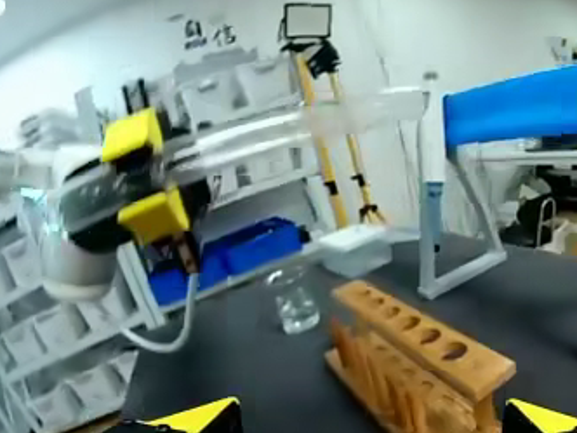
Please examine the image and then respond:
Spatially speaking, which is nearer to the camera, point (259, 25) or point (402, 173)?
point (259, 25)

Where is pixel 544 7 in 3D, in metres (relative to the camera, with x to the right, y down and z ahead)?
(2.790, -2.712, 3.093)

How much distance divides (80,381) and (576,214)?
3.998m

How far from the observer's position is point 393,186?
2724 millimetres

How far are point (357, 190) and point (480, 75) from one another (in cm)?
170.8

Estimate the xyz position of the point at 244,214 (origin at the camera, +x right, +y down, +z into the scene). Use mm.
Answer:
(-305, -17, 2510)

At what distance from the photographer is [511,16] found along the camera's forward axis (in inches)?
117.07

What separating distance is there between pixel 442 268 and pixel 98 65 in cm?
257.9

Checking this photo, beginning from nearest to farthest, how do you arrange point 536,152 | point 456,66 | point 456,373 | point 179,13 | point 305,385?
point 456,373, point 305,385, point 536,152, point 179,13, point 456,66

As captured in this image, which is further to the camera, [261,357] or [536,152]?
[536,152]

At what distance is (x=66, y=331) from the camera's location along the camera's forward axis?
174.0cm

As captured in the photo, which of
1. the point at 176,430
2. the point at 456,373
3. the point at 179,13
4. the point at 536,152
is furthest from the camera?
the point at 179,13

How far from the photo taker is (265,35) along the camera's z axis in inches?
96.31

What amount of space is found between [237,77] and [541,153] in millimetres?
1742

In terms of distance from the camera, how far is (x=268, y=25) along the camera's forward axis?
244.5cm

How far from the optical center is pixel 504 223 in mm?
2485

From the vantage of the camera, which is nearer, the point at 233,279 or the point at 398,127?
the point at 233,279

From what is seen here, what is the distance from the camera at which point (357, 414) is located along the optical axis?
0.988 feet

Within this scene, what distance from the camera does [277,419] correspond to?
1.095 ft

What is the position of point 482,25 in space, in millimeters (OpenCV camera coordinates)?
(1726, -1971, 2885)

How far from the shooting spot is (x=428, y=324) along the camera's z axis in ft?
0.848

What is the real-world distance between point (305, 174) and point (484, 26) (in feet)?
8.317

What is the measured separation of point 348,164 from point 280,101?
2.668 feet
